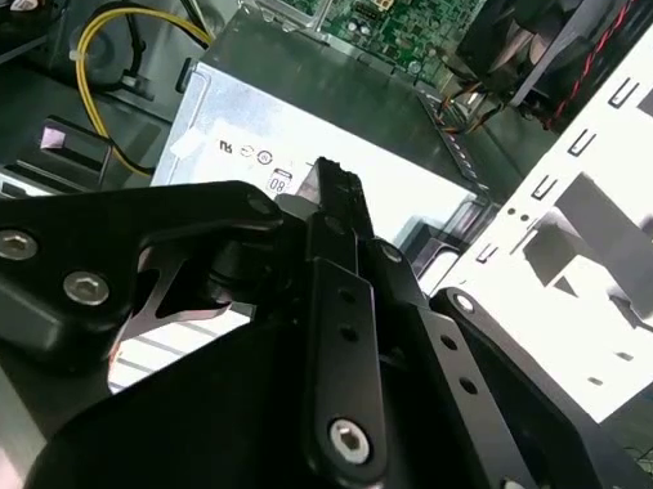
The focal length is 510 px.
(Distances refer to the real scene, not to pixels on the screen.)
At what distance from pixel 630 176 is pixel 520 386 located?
364mm

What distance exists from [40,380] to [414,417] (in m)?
0.056

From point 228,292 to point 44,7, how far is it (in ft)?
0.852

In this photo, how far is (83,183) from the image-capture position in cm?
22.2

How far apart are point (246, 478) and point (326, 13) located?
28.1 cm

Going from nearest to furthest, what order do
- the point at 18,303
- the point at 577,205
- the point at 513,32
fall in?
1. the point at 18,303
2. the point at 513,32
3. the point at 577,205

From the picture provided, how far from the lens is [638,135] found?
1.242 feet

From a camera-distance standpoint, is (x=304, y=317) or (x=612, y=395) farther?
(x=612, y=395)

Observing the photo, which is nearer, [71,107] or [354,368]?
[354,368]

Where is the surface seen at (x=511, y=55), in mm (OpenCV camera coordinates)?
(84, -86, 234)

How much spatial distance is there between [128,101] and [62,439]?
33.7 cm

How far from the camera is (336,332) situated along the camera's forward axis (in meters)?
0.081

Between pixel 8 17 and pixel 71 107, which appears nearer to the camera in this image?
pixel 8 17

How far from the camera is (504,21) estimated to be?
0.822ft

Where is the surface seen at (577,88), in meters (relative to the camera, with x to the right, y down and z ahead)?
(0.096, -0.060, 0.198)

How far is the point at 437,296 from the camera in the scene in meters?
0.121

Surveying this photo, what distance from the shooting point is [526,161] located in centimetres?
21.6

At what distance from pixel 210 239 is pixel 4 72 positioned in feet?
0.930

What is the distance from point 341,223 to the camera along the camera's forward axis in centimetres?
12.5

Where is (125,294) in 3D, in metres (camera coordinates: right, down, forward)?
(-0.030, 0.007, 0.075)

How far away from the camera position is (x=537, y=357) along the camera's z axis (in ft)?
1.691

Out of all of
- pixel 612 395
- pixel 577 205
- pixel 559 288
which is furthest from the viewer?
pixel 612 395

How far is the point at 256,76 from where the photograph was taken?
0.699 feet
